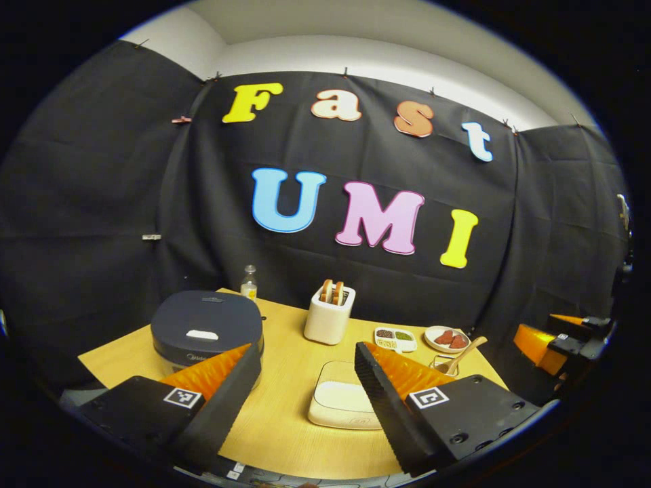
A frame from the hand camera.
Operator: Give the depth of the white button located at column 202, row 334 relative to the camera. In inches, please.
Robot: 11.6 in
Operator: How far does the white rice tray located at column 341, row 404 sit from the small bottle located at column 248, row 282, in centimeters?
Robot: 59.4 cm
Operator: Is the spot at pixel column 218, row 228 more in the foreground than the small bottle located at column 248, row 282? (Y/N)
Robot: N
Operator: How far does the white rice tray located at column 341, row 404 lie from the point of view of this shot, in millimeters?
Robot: 342 mm
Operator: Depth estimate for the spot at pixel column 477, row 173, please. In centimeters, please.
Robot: 86.1 cm
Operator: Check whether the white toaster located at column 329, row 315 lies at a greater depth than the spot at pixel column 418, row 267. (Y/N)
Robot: N
